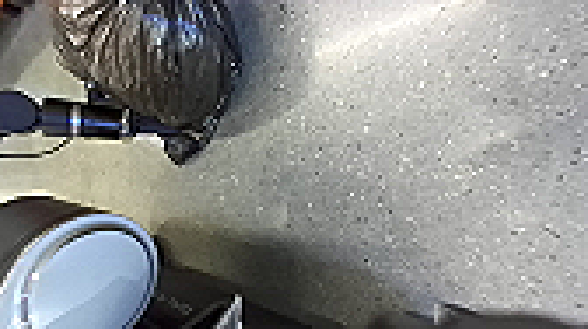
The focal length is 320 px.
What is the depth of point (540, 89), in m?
0.296
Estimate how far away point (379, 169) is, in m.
0.395
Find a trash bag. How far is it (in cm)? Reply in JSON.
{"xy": [152, 47], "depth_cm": 40.0}
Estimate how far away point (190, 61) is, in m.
0.430
